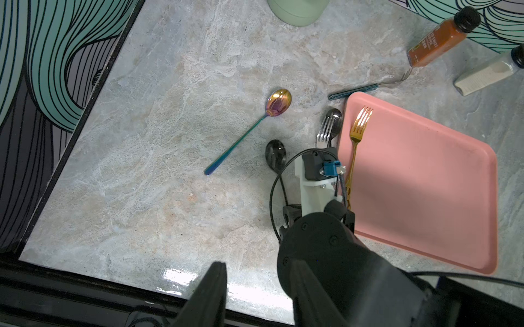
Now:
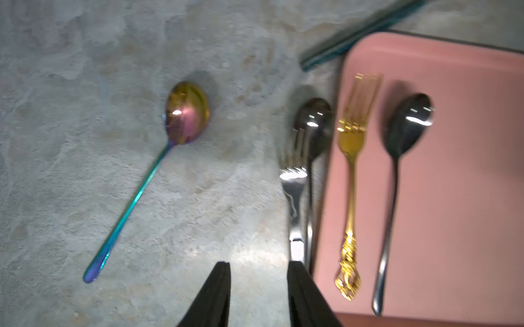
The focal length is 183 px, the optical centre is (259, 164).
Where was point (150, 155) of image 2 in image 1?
[255, 117]
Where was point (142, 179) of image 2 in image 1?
[248, 128]
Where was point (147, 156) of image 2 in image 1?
[253, 117]
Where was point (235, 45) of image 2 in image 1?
[301, 82]
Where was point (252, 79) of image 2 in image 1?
[306, 97]
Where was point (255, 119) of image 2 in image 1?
[306, 114]
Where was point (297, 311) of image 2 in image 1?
on the gripper
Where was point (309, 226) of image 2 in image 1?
hidden
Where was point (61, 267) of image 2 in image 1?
[192, 164]
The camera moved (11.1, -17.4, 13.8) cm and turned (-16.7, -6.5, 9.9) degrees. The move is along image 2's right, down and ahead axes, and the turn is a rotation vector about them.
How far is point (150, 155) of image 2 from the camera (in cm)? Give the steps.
Match in image 1: (255, 117)
Lens distortion: small
Without the rotation = (255, 117) rotated by (16.7, 6.5, -9.9) degrees = (263, 53)
Parallax in x = 263 - 150 = 113 px
Pixels from centre = 263 - 259 = 4 px
Depth = (focal length * move right - pixels from centre * move ahead) / parallax = (183 * 11.1 - 4 * 13.8) / 113 = (2031.3 - 55.2) / 113 = 1976.1 / 113 = 17.5 cm
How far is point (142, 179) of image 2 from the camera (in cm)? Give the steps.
Match in image 1: (248, 128)
Lens distortion: small
Without the rotation = (248, 128) rotated by (16.7, 6.5, -9.9) degrees = (257, 69)
Parallax in x = 257 - 142 = 115 px
Pixels from centre = 257 - 259 = -2 px
Depth = (focal length * move right - pixels from centre * move ahead) / parallax = (183 * 11.1 - (-2) * 13.8) / 115 = (2031.3 - (-27.6)) / 115 = 2058.9 / 115 = 17.9 cm
